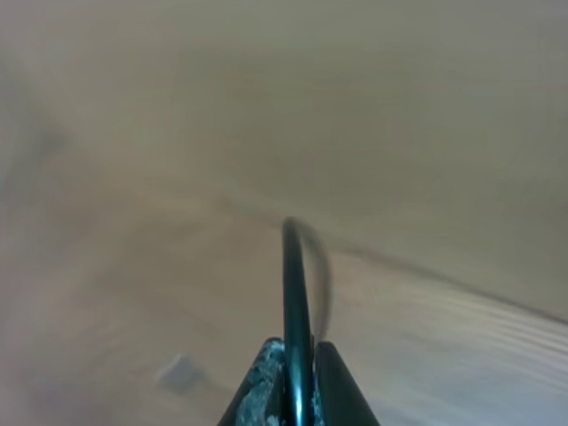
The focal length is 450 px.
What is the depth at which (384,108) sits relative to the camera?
0.388 metres

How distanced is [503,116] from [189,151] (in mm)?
487

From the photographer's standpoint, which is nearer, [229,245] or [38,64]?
[229,245]

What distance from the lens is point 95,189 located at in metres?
0.881

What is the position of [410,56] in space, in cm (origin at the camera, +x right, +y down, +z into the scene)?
(9.6, -11.8, 33.1)

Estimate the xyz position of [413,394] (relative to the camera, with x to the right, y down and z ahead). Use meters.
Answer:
(0.135, 0.188, 0.468)

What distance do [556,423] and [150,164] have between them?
0.725 metres

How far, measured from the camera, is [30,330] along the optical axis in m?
0.696

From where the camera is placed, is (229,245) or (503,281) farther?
(229,245)

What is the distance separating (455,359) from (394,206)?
17.6 centimetres

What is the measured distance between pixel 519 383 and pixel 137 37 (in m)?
0.567

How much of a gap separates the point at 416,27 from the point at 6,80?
2.966ft

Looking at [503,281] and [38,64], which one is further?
[38,64]

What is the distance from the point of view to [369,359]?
506 millimetres

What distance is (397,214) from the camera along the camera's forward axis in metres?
0.497

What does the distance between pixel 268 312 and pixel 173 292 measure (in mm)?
154

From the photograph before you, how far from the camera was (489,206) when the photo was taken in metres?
0.402

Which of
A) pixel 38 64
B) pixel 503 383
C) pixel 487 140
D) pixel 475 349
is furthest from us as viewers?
pixel 38 64

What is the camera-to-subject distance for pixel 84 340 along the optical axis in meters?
0.652

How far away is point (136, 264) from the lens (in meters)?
0.716

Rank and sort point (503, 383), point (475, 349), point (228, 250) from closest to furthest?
point (503, 383), point (475, 349), point (228, 250)

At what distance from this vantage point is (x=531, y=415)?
0.422m

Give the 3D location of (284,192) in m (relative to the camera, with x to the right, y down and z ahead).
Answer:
(0.001, -0.029, 0.612)
